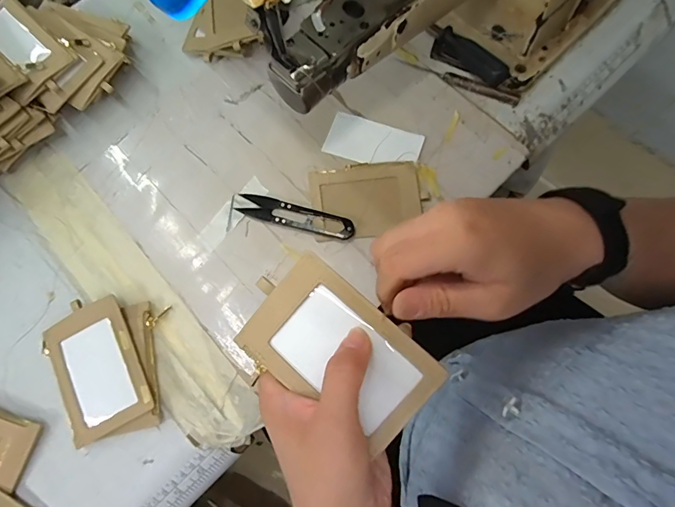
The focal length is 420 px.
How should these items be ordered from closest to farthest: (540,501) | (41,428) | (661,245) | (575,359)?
(540,501), (575,359), (661,245), (41,428)

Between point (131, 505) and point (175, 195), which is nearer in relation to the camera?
point (131, 505)

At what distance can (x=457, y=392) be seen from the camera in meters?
0.376

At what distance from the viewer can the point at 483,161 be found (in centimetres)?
45.0

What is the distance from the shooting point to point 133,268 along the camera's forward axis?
40.9cm

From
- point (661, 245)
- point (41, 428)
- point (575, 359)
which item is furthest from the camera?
point (41, 428)

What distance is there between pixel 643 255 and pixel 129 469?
46.0cm

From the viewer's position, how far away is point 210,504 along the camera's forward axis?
2.638 ft

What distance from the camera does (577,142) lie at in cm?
133.5

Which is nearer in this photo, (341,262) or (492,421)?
(492,421)

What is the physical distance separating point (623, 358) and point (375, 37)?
275mm

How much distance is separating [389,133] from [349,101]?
59 mm

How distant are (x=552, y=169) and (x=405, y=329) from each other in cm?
139.4

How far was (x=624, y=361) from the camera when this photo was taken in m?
0.255

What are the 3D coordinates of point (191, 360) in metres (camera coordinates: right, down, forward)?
(-0.135, 0.098, 0.385)

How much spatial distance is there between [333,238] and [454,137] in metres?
0.172

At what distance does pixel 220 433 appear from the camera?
370 mm

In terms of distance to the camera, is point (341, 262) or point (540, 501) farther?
point (341, 262)

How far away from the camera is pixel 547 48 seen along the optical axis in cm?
45.8

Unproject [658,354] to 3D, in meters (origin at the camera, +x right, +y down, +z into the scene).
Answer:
(0.189, 0.059, 0.246)

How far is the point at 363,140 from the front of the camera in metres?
0.447

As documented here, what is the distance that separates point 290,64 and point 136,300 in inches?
10.23

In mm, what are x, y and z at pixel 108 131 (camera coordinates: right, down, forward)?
(-248, -132, 451)
